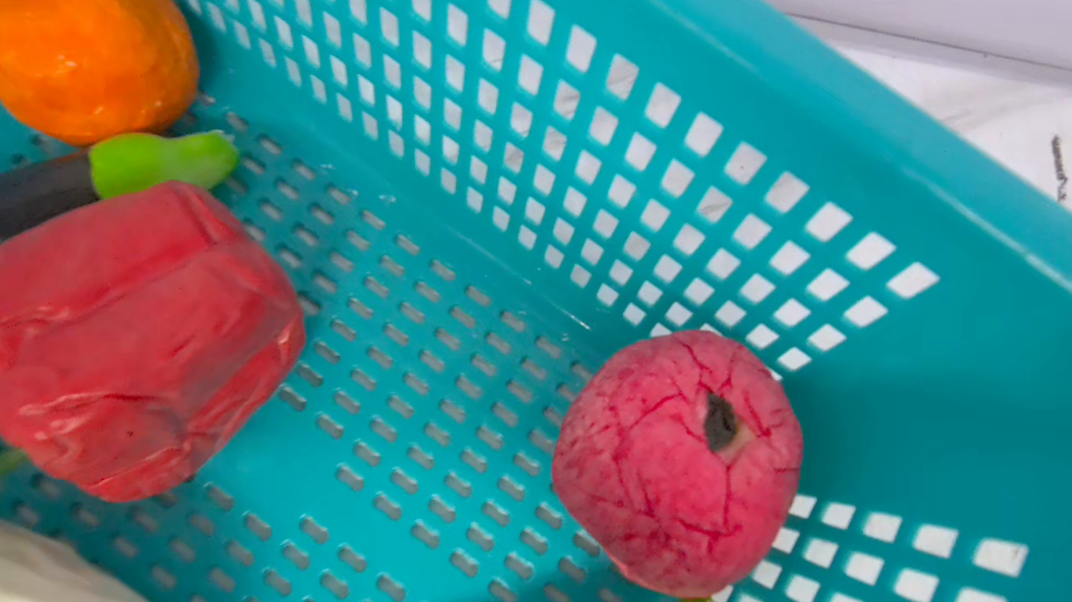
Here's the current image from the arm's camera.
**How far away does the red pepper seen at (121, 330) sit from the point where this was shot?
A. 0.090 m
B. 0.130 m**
B

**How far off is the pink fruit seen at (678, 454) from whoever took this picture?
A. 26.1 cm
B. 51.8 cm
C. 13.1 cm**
C

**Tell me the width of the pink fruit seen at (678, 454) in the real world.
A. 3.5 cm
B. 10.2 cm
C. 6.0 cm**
C

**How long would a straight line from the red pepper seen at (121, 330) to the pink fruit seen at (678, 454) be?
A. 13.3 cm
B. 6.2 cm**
A

